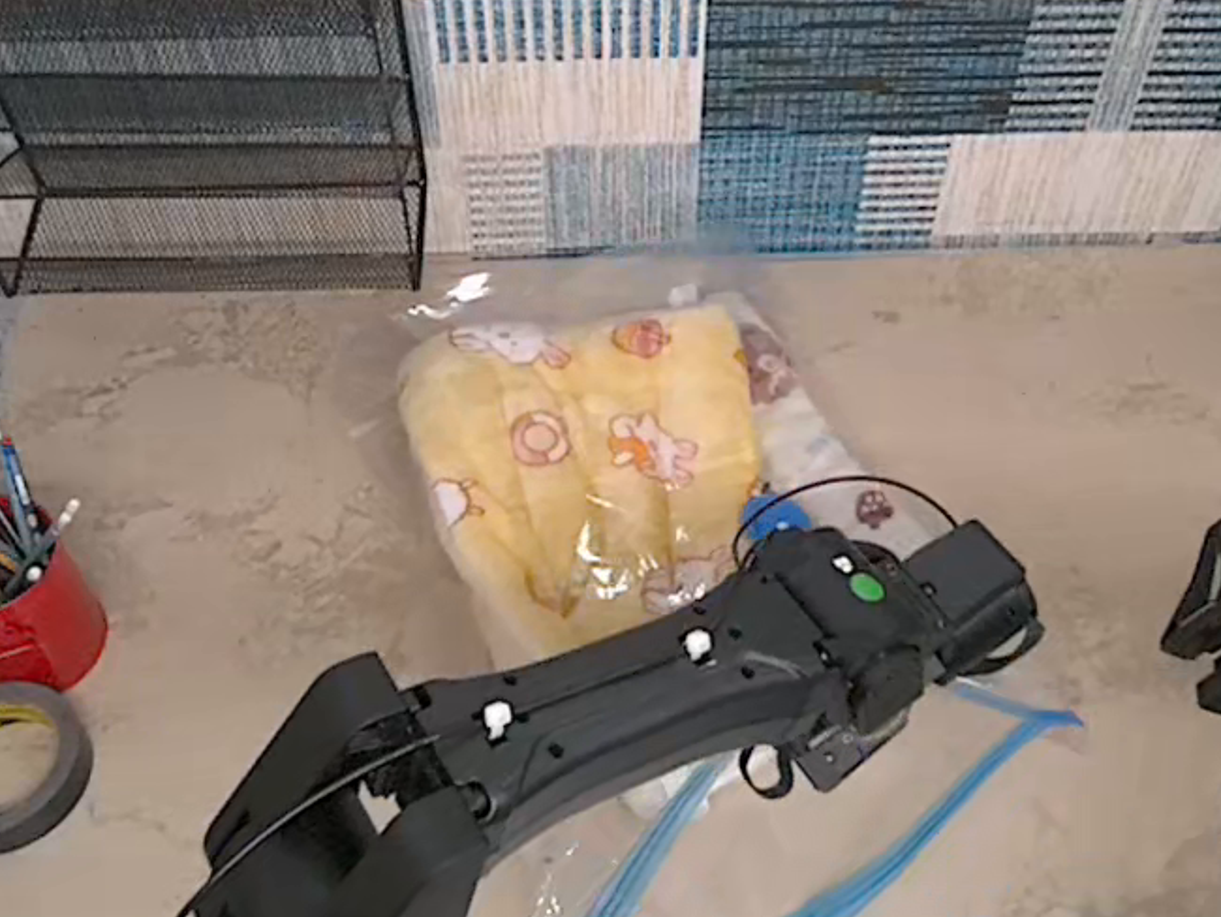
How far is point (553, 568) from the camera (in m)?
0.951
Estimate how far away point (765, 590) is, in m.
0.611
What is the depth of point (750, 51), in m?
1.113
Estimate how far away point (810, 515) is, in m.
1.014
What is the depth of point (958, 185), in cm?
122.0
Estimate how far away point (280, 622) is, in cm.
101.5
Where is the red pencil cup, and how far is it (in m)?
(66, 632), 0.965 m
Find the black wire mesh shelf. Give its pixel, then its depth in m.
(111, 66), 1.107 m
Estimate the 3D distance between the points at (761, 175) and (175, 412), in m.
0.521
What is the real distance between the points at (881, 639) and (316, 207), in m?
0.750
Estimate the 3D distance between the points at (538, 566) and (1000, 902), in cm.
35.7
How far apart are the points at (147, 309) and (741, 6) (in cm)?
55.4
